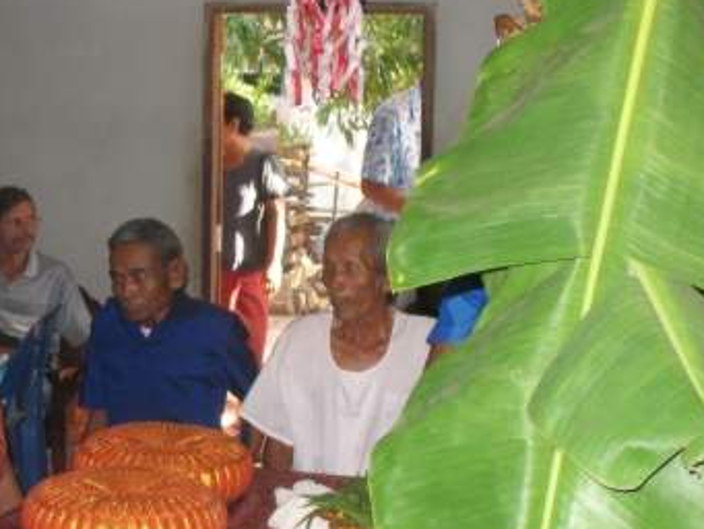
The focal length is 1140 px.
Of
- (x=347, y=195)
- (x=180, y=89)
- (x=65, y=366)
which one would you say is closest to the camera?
(x=65, y=366)

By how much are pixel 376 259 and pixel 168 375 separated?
3.26ft

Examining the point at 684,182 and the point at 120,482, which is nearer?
the point at 684,182

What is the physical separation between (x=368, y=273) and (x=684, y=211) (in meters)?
2.42

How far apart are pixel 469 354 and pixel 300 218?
910 cm

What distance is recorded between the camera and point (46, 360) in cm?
439

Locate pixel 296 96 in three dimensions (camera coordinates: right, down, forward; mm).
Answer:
(-155, -466, 3130)

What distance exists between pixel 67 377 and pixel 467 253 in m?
4.13

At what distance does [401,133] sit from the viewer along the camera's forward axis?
6.28 m

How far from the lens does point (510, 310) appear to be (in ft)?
3.94

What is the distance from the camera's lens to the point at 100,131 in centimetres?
625

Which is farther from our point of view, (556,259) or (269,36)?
(269,36)

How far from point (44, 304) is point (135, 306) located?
1.23 metres

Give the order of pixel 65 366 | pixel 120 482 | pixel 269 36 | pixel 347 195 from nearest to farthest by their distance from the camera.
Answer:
pixel 120 482, pixel 65 366, pixel 269 36, pixel 347 195

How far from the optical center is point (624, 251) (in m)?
1.12

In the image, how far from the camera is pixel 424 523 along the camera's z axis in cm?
109

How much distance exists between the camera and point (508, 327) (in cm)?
115

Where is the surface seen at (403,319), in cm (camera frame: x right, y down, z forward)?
(17, 18, 374)

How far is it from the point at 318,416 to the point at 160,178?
290 centimetres

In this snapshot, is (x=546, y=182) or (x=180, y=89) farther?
(x=180, y=89)

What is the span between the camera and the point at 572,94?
1177 millimetres

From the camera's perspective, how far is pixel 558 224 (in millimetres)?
1124

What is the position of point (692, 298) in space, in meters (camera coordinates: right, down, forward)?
(0.33, 0.03, 1.13)
